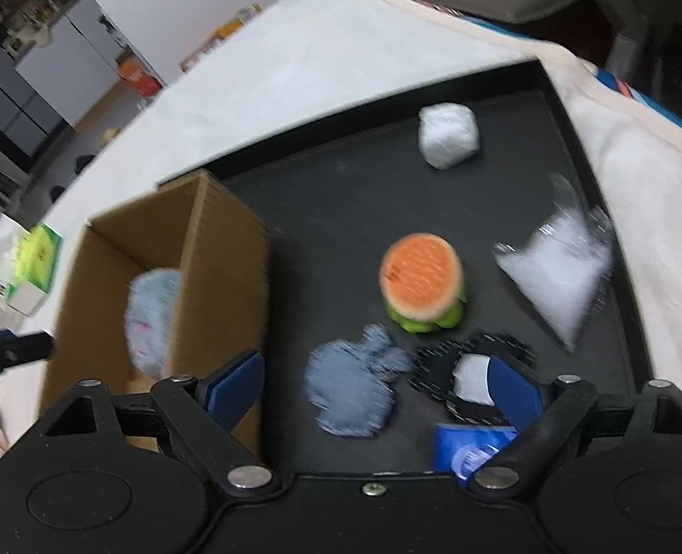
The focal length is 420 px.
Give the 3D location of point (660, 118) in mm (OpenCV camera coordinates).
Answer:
(246, -120, 238)

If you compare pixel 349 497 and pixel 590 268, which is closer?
pixel 349 497

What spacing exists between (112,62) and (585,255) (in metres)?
2.939

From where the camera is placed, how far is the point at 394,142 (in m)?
0.351

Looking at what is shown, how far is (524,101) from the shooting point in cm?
30.7

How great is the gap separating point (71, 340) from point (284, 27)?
1.860 feet

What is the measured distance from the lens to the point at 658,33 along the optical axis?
471 mm

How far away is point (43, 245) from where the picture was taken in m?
0.603

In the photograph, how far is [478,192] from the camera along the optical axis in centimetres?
29.2

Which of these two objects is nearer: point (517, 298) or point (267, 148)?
point (517, 298)

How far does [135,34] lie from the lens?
127.4 centimetres

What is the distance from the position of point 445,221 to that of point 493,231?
36 millimetres

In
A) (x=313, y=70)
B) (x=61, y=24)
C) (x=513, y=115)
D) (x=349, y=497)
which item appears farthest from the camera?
(x=61, y=24)

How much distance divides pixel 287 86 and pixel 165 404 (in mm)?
498

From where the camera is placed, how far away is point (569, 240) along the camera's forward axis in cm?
21.5

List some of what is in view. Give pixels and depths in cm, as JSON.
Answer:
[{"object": "white wad", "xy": [448, 137], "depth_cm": 29.4}, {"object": "burger plush", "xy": [422, 281], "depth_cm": 24.9}, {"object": "tray", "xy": [341, 199], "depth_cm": 34.8}]

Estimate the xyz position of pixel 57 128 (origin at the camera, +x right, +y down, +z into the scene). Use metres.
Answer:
(-2.300, -1.129, 2.643)

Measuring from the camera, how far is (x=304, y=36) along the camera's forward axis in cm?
54.7
